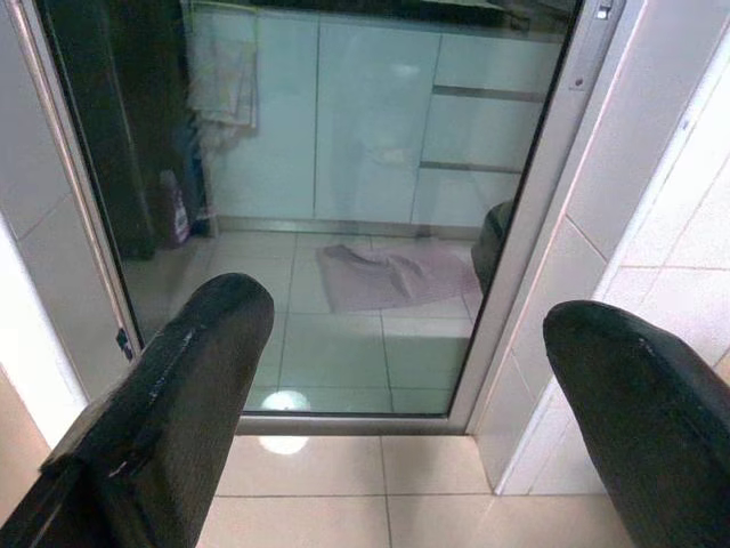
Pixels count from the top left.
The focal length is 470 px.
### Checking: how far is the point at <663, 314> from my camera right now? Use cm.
60.1 centimetres

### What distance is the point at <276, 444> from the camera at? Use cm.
91.5 centimetres

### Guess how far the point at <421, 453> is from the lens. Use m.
0.908 metres

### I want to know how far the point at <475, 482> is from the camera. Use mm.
871 millimetres

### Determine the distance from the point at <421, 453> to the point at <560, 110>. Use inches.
26.0 inches

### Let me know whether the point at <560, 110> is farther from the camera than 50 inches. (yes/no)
no

